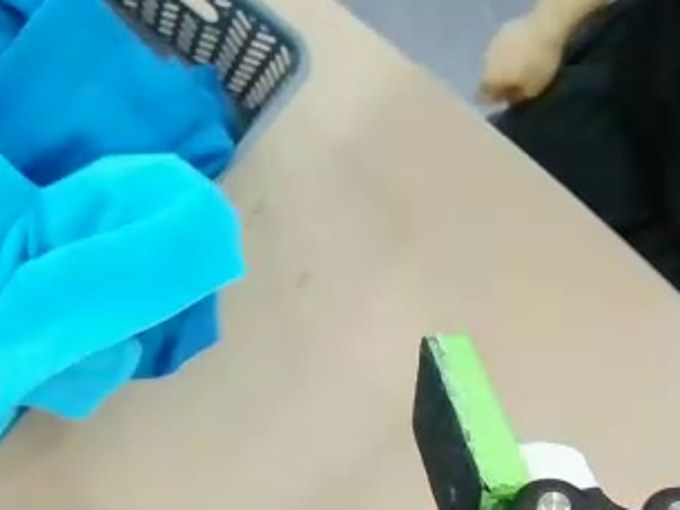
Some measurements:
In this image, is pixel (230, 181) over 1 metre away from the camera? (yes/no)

no

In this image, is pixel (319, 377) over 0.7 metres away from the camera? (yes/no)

no

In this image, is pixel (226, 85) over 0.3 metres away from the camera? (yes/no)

yes

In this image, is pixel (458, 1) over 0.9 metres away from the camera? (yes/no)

yes

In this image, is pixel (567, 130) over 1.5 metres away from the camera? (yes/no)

no

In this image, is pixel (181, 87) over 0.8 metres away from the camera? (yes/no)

no

